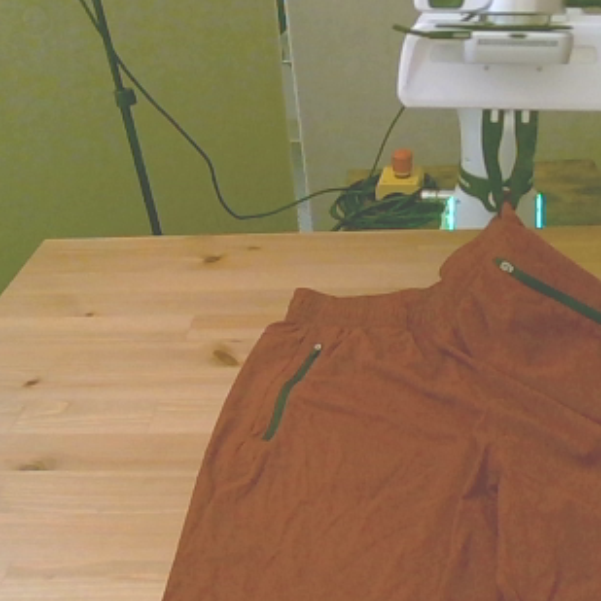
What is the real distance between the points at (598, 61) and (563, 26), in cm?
4.2
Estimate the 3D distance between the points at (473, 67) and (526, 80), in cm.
4.7
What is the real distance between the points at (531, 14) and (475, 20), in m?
0.05
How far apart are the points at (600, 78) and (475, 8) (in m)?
0.12
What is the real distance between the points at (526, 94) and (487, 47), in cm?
5.2
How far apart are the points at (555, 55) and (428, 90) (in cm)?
11.2
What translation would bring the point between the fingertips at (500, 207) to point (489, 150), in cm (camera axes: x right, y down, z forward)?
-1.5, -4.8, -2.8
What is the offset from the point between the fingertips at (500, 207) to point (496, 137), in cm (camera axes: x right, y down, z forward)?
-0.9, -6.0, -3.3
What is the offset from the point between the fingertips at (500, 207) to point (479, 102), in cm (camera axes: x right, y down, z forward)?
-2.6, -8.8, -4.8
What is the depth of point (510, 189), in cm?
70.0
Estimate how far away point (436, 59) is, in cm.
66.2
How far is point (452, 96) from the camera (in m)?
0.67
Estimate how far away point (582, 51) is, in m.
0.65
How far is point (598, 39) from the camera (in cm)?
64.1
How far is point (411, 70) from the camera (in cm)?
66.6
